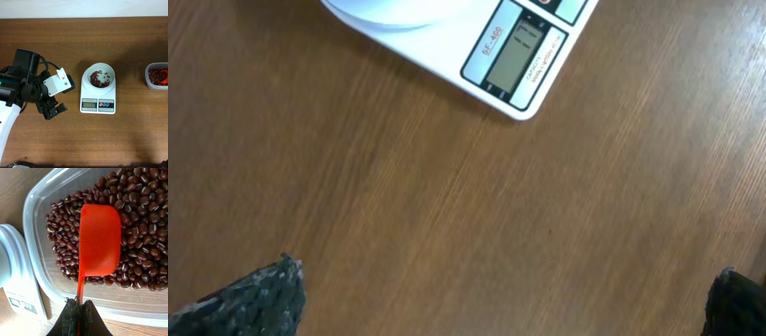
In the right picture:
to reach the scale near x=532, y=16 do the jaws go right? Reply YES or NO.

YES

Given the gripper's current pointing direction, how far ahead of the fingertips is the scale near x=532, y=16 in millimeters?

approx. 253 mm

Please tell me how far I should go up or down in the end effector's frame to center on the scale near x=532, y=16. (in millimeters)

up by 11 mm

